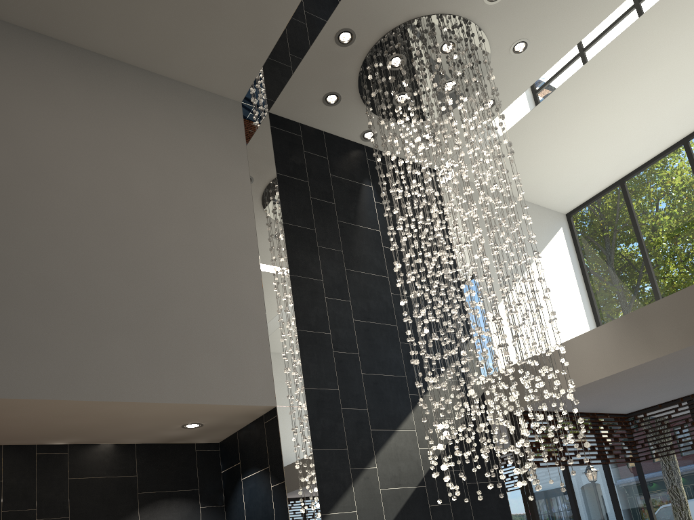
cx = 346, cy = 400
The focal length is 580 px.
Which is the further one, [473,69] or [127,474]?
[473,69]

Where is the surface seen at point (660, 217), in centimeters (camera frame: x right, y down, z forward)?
(407, -238, 758)

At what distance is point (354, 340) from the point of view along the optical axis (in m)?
5.66

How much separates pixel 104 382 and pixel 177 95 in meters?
2.92

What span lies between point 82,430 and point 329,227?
9.99ft

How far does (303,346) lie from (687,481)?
5184mm

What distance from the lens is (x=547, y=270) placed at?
7989mm

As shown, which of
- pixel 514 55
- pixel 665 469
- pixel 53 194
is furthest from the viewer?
pixel 665 469

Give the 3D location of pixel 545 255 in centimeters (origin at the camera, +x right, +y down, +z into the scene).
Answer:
(274, -200, 807)

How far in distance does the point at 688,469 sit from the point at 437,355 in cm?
426

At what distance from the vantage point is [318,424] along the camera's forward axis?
16.9ft

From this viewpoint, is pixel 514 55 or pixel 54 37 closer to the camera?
pixel 54 37

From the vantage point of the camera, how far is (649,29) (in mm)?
5629

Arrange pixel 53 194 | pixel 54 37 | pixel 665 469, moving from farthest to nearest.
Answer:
pixel 665 469, pixel 54 37, pixel 53 194

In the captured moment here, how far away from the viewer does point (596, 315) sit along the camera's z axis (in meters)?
8.27

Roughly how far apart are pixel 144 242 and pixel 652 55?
5400mm

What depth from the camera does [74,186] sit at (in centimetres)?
454

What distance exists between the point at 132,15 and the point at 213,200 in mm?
1522

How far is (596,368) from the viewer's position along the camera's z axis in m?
5.73

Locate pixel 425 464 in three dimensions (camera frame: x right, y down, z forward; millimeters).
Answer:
(762, 629, 5692)

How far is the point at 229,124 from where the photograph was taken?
5603 millimetres

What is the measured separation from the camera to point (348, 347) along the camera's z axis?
18.4ft

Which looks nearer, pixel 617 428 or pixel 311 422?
pixel 311 422
